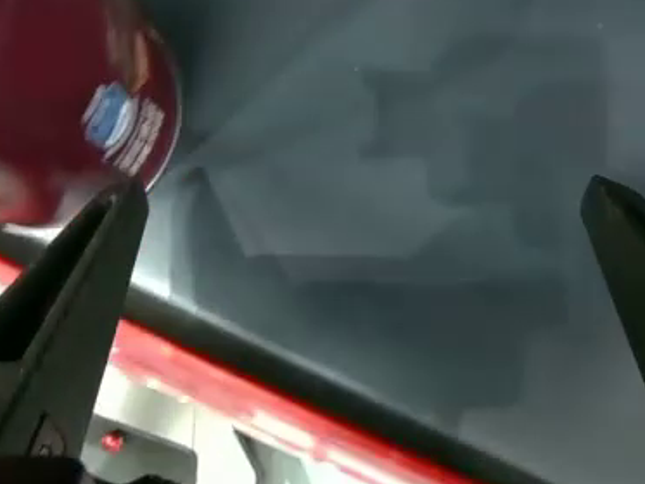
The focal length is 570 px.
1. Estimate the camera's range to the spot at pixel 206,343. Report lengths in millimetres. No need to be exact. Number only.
155
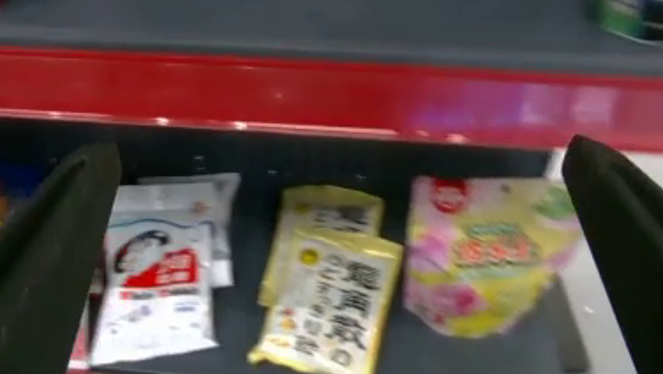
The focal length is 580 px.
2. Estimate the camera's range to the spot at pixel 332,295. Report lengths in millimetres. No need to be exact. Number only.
686
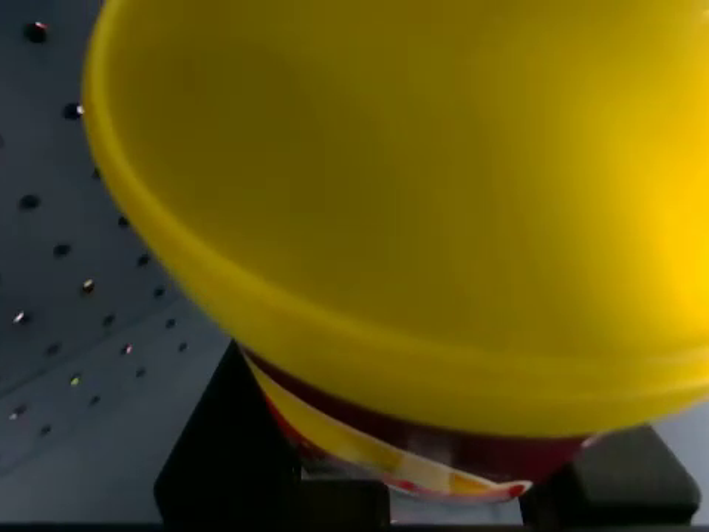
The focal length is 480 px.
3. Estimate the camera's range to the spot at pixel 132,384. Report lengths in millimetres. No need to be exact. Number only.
276
